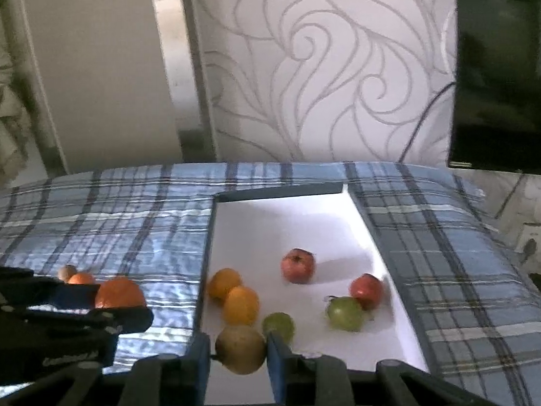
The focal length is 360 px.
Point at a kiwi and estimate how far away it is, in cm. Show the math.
Position in the image: (239, 345)
Endpoints: (240, 325), (240, 374)
Size in the image = 374 - 325 = 49 px
Actual size ≈ 1.9 cm
Distance = focal length · actual size / size in the image = 360 · 1.9 / 49 = 14.0 cm
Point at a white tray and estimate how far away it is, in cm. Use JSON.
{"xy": [255, 233], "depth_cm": 43.8}
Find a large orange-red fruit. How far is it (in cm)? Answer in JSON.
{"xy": [117, 292], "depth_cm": 24.5}
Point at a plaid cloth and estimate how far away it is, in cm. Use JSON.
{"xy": [499, 343], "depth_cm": 25.6}
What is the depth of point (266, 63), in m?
0.603
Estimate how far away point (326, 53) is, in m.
0.573
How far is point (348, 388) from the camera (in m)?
0.077
